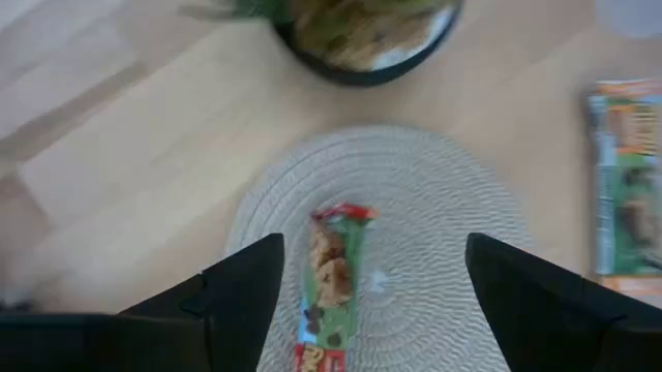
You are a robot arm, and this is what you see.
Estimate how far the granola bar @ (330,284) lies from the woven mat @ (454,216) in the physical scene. 9 centimetres.
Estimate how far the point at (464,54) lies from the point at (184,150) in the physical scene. 20 centimetres.
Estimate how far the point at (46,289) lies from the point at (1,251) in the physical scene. 4 centimetres.
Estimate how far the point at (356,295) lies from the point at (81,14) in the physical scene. 26 centimetres.
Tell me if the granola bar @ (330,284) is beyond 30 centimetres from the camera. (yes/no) No.
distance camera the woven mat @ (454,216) 22 centimetres.
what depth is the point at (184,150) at 22 centimetres.
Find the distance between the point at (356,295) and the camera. 21 centimetres.
